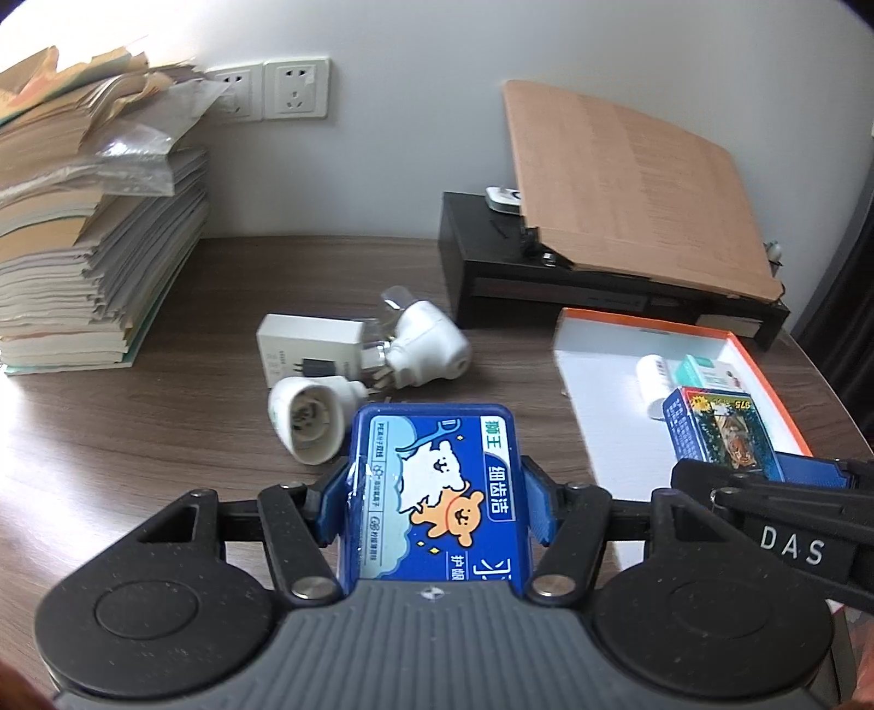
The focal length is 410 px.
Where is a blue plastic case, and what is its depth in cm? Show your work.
Pixel: (438, 509)
Edge pixels: (348, 498), (525, 496)
Size in pixels = √((525 - 348)² + (498 - 496)²) = 177 px
Physical size ≈ 5.4 cm
Distance = focal length × physical size / size in pixels = 410 × 5.4 / 177 = 12.5 cm
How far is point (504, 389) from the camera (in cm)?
34.1
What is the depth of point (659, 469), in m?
0.289
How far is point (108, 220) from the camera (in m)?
0.238
